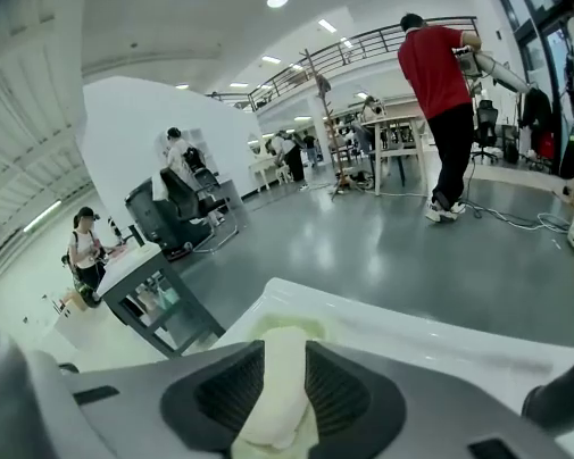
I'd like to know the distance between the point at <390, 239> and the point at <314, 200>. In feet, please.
4.8
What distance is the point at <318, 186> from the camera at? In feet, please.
10.2
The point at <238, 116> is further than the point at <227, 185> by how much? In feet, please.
2.6
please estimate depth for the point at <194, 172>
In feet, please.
7.7
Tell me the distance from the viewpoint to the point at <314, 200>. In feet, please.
8.0
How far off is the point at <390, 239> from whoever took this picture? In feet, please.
3.7
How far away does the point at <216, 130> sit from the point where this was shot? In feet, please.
11.8
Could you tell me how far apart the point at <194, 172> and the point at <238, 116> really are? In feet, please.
9.3
